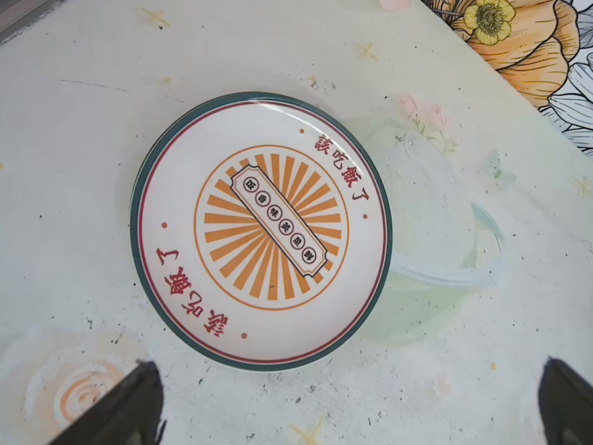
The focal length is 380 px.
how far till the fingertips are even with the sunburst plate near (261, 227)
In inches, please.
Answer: 6.5
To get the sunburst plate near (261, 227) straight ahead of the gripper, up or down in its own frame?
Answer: down
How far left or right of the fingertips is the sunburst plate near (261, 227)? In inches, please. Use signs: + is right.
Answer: -2.5
